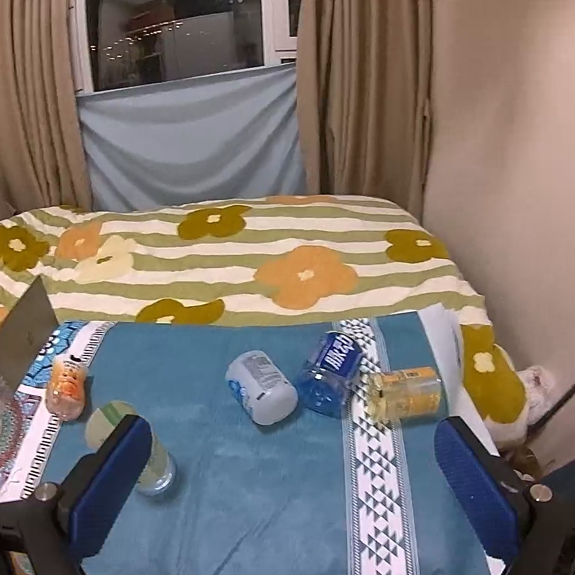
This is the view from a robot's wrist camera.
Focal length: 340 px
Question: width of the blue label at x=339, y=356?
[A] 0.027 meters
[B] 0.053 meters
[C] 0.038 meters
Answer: [B] 0.053 meters

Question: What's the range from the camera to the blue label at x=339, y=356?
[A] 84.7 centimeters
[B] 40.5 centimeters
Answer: [B] 40.5 centimeters

